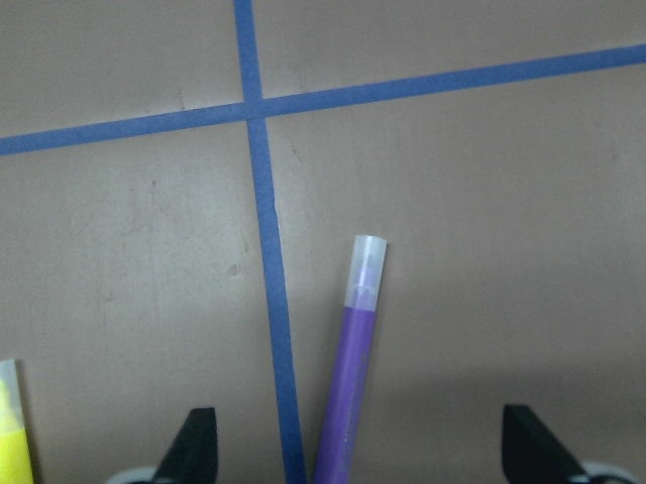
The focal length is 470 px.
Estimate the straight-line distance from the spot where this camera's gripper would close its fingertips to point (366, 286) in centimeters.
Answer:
7.3

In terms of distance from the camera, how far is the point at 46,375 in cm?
23.9

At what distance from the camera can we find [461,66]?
0.240 meters

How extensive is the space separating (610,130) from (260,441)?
0.231 metres

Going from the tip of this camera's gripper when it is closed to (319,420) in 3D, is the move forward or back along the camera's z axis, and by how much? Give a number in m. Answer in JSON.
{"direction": "forward", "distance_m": 0.067}

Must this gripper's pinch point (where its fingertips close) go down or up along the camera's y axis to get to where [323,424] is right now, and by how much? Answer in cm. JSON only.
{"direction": "down", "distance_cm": 3.0}

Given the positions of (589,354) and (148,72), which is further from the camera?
(148,72)

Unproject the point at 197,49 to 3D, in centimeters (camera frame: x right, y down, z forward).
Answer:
(-7.0, -10.4, 25.2)

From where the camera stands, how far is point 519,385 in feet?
0.728

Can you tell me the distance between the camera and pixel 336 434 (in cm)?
21.9

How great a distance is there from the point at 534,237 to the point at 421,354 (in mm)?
80

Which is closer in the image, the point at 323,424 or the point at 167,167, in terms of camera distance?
the point at 323,424

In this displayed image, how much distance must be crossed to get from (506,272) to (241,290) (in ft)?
0.431

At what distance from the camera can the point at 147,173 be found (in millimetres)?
247

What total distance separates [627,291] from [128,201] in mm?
253

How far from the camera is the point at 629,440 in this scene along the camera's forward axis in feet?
0.708

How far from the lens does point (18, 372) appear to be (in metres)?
0.240

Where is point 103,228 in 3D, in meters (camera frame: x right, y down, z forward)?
(-0.118, -0.007, 0.245)

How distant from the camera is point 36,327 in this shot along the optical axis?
242 mm

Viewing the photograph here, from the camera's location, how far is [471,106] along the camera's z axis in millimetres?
238

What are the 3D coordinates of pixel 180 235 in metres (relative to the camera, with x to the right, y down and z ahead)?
(-0.076, -0.003, 0.242)

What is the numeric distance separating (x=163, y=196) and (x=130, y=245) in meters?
0.031

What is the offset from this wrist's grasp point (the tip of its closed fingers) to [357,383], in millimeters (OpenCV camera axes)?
(3, 9, 61)

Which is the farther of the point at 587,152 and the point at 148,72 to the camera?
the point at 148,72

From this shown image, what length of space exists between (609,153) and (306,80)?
0.514 ft
